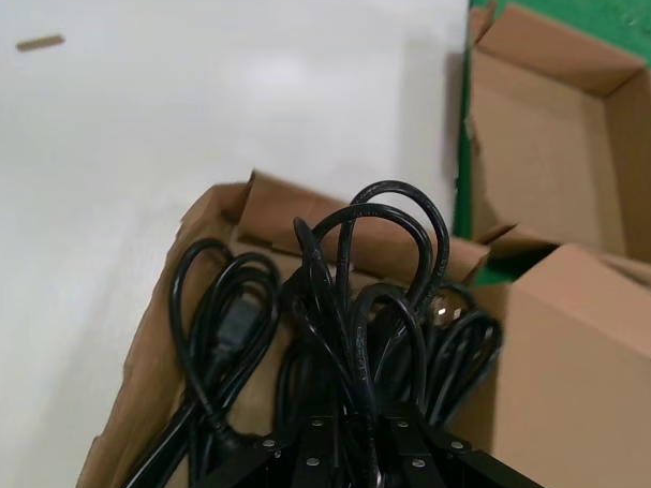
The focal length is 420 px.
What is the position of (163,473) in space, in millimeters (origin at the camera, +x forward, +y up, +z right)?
(234, -129, -91)

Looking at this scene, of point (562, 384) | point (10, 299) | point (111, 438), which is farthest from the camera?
point (562, 384)

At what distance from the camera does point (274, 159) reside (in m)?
0.345

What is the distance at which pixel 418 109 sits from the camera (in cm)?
40.4

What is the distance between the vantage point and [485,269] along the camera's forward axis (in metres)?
0.351

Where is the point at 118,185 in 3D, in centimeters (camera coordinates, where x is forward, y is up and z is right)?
(30.4, 4.3, -15.0)

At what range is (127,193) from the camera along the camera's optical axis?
0.304 meters

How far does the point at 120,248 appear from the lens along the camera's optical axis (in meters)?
0.289

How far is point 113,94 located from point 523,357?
366mm

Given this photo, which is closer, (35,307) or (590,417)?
(35,307)

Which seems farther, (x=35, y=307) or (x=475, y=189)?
(x=475, y=189)

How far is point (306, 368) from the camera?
0.273 meters

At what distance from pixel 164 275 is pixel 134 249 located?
0.063m

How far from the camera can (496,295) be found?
1.010ft

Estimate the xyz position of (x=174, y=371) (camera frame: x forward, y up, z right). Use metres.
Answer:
(0.256, -0.078, -0.092)

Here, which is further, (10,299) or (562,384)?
(562,384)

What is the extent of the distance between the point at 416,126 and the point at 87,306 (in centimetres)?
31.1

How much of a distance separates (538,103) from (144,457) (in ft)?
1.548

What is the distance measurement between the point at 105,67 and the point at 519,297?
368mm

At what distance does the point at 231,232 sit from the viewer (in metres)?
0.302

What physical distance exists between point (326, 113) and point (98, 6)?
0.212m

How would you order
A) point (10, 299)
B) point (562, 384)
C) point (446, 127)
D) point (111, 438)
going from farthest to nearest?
point (446, 127) → point (562, 384) → point (10, 299) → point (111, 438)

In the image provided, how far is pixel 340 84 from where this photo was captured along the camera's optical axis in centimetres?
39.0
